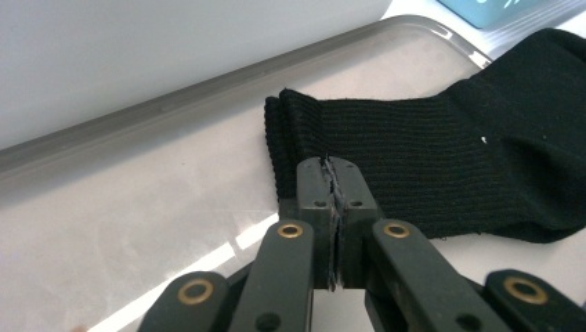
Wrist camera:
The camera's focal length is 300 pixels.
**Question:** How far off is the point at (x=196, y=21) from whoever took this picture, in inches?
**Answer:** 4.9 in

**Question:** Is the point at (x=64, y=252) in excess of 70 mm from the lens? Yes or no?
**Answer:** yes

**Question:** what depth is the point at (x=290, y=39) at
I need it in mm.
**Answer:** 169 mm

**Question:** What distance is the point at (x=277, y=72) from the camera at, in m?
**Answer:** 0.175 m

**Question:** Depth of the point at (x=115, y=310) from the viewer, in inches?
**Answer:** 4.1 in

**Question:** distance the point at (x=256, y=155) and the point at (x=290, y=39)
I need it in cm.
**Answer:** 7.3 cm

